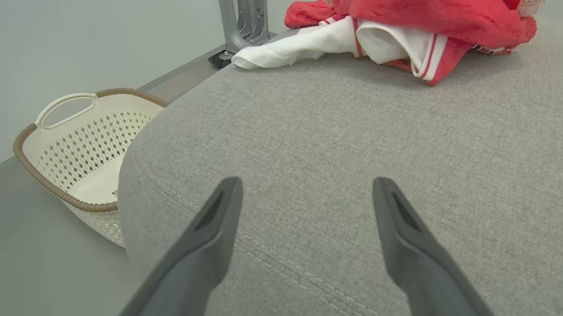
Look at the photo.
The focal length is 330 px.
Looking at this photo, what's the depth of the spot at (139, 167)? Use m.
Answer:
Roughly 0.269 metres
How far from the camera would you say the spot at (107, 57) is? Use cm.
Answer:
Roughly 70.3 centimetres
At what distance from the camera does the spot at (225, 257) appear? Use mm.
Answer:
Roughly 84 millimetres
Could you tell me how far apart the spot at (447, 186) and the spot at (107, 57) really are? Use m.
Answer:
Roughly 0.725 metres
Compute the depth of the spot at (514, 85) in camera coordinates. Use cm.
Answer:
Roughly 26.3 centimetres
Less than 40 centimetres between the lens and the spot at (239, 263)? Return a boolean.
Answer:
True
